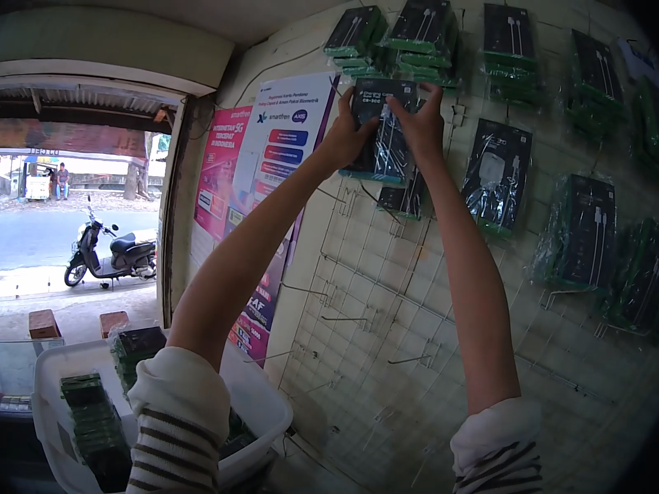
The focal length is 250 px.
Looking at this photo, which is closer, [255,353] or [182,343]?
[182,343]

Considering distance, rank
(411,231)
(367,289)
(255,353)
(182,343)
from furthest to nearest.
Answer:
(255,353) → (367,289) → (411,231) → (182,343)

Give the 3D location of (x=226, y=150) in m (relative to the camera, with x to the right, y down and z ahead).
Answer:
(-0.461, -0.435, 1.012)

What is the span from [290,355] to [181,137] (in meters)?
1.182

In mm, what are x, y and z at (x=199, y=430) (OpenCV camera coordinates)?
(-90, 135, 128)

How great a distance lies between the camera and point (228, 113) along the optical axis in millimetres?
992

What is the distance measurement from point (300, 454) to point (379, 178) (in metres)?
1.150

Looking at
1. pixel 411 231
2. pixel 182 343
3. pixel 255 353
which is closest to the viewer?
pixel 182 343

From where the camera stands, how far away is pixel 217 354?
20.4cm

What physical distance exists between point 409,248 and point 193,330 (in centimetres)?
46.0

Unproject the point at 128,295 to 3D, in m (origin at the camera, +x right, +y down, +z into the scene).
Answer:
(-2.685, 0.685, 2.560)

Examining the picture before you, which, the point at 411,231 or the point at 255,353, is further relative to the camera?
the point at 255,353

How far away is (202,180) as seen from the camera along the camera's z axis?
1.174m

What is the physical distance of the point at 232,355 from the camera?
0.785 meters

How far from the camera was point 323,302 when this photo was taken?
27.09 inches

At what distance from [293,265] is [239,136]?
60.7 centimetres

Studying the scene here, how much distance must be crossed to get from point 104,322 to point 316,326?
201.6cm

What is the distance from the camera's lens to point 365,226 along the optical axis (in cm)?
59.8

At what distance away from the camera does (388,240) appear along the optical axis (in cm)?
56.4

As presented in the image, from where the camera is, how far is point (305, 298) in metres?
0.729

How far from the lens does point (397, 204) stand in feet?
1.575

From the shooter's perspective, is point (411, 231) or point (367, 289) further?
point (367, 289)

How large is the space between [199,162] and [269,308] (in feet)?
3.032
